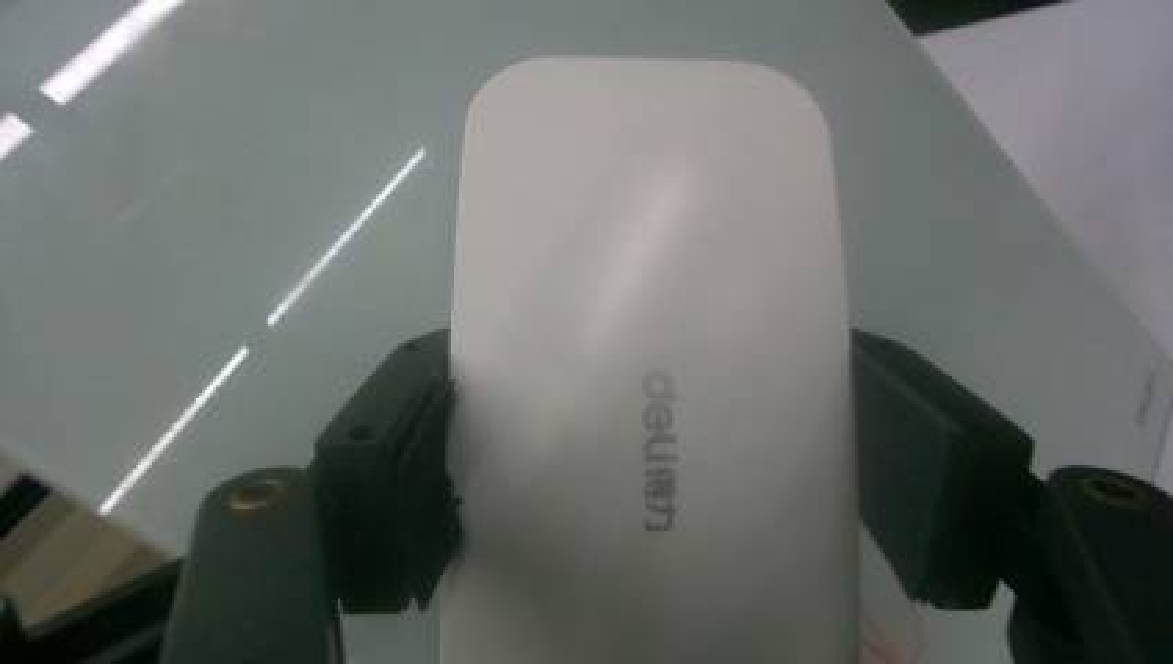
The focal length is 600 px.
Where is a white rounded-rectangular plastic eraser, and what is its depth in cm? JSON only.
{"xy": [654, 463], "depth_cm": 8.5}
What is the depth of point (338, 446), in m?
0.067
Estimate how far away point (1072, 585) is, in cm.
5.5
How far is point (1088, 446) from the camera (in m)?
0.191
